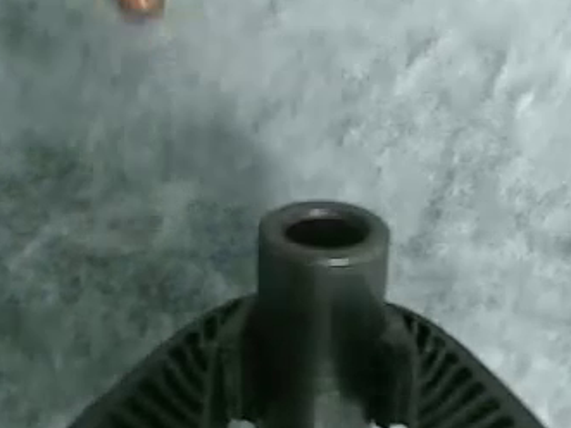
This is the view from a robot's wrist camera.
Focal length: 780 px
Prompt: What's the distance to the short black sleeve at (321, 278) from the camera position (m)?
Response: 0.100

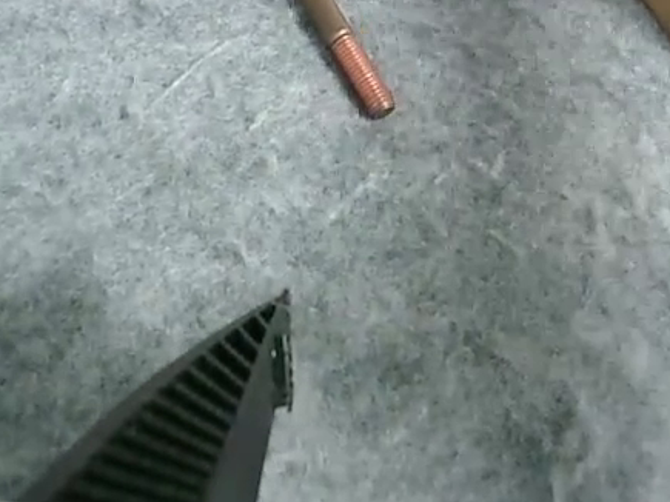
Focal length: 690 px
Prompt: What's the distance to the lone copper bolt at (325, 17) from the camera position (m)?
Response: 0.228

